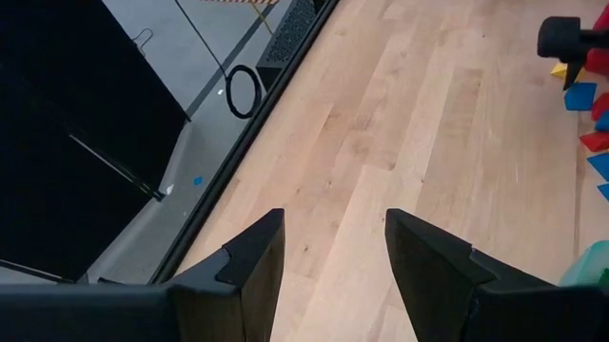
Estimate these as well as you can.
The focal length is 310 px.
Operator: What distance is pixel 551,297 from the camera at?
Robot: approx. 41 mm
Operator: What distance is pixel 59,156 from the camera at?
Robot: approx. 1176 mm
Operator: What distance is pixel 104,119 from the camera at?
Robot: approx. 1314 mm
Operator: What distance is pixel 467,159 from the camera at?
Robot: approx. 465 mm
